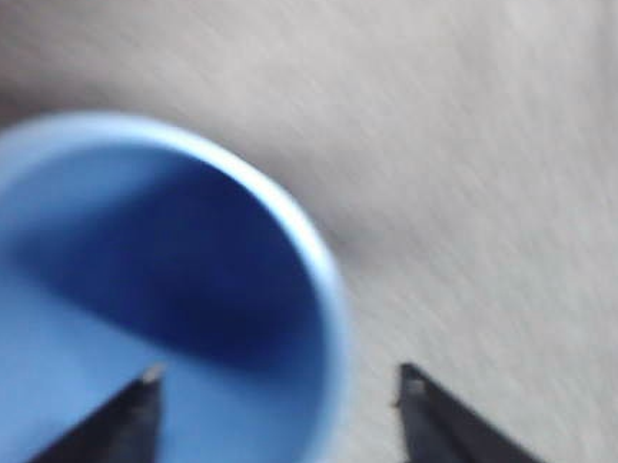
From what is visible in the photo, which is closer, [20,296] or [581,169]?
[20,296]

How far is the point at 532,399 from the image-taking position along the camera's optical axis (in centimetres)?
22.4

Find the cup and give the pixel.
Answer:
(99, 316)

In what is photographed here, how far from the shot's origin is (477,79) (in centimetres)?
21.1

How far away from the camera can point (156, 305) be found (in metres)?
0.229

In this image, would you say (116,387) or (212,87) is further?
(212,87)

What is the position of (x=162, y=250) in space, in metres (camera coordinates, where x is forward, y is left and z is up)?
(0.225, 0.051, -0.007)

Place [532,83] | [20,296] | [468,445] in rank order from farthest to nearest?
[532,83]
[20,296]
[468,445]

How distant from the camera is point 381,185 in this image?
0.219 metres

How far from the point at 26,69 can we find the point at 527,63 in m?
0.168

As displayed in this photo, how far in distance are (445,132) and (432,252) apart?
0.131ft

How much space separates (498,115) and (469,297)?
0.061m

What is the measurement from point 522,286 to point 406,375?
0.115 metres

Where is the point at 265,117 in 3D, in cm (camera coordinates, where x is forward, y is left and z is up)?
(21.9, 1.5, 3.9)

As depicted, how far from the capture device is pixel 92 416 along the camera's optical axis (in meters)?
0.100

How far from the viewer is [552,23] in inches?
8.10

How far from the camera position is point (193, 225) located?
0.733 ft

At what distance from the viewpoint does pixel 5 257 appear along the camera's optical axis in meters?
0.178
